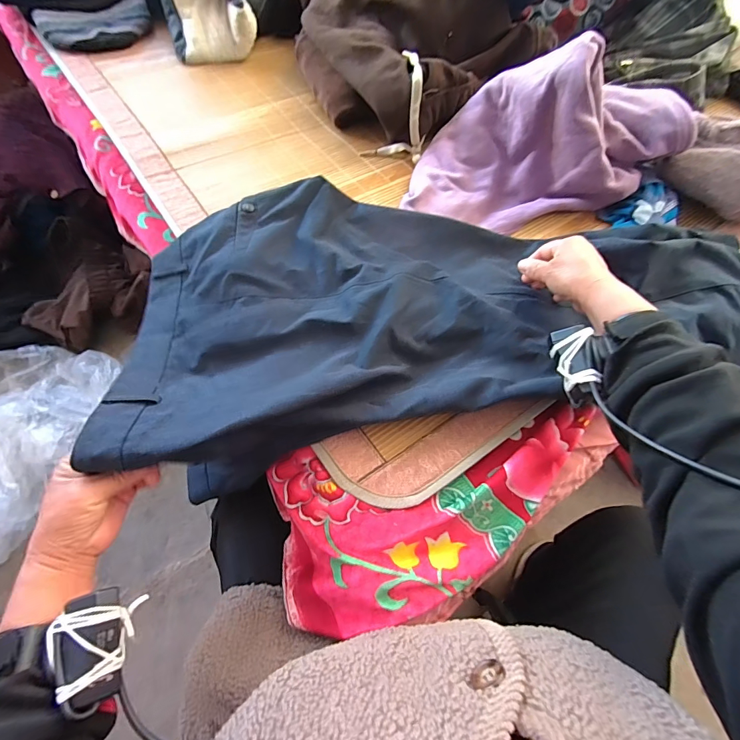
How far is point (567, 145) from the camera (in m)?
0.472
